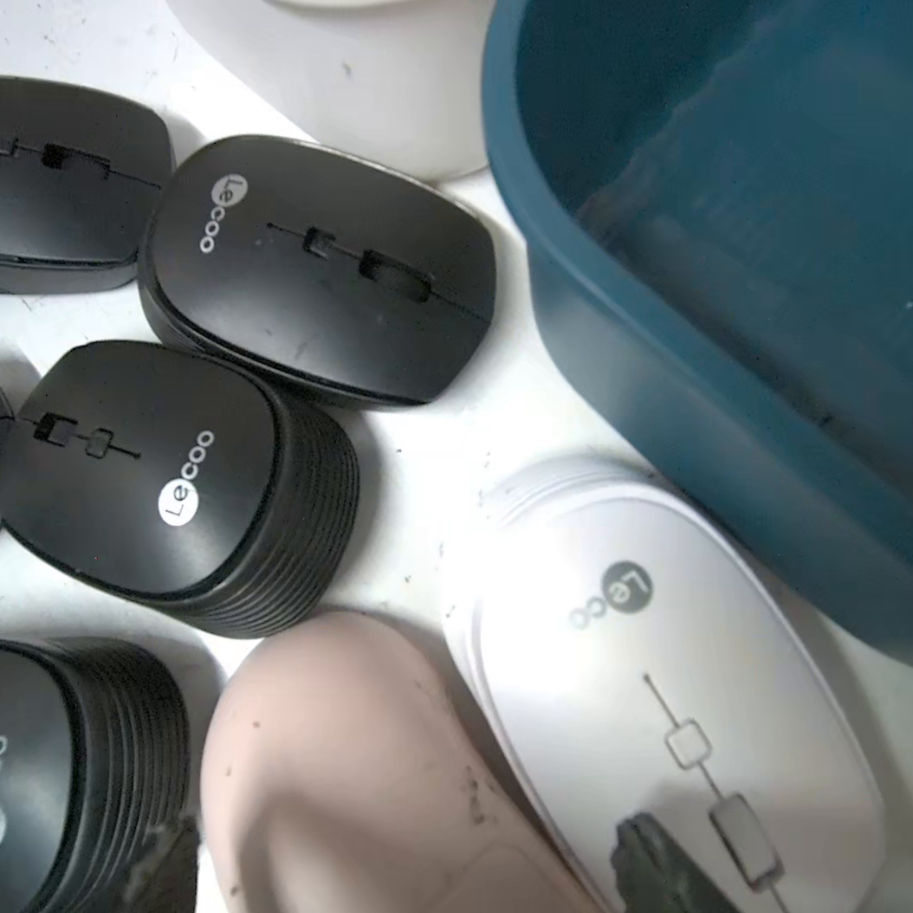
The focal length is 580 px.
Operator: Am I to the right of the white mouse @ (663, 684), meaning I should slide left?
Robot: no
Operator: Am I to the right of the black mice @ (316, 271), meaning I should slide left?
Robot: yes
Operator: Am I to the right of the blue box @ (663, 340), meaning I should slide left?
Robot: no
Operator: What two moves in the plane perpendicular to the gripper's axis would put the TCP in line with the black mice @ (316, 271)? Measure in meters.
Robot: The gripper should go 0.023 meters to the left and 0.074 meters up.
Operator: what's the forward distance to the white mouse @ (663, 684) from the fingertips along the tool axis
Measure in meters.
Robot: I'd say 0.019 meters.
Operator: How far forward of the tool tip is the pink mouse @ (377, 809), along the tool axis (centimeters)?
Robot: About 0.8 centimeters along the axis.
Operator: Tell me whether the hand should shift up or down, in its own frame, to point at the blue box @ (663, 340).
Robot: In the gripper's frame, pointing straight at the blue box @ (663, 340) requires the gripper to move up.
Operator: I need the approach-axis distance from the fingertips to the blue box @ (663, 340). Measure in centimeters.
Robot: Approximately 1.8 centimeters.
